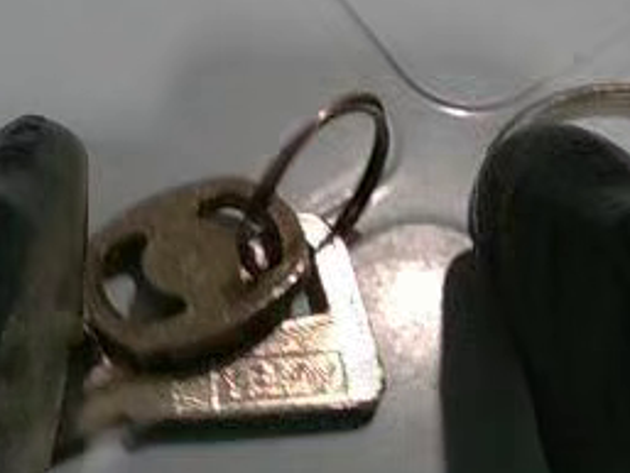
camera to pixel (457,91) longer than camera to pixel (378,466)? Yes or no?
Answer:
Yes
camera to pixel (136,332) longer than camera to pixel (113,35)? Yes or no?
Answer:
No
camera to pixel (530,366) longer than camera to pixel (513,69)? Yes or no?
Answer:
No
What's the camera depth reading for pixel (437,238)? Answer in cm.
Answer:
11.1 cm
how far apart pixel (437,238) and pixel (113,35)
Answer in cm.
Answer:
4.9 cm
